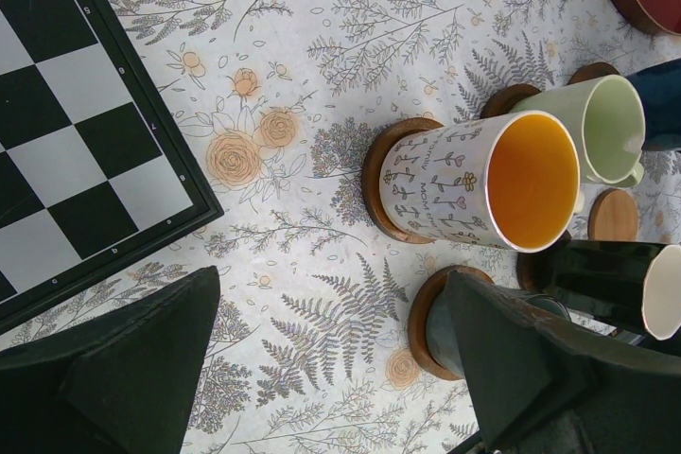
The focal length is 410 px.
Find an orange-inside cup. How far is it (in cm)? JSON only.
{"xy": [533, 167], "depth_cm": 28.4}
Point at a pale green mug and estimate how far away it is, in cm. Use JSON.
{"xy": [578, 106], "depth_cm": 31.5}
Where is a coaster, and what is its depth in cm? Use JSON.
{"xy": [430, 288], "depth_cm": 37.2}
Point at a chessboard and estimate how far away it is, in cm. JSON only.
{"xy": [74, 188], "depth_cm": 23.3}
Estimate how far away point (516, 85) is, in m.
0.396
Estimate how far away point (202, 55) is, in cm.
27.8
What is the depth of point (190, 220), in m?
0.263
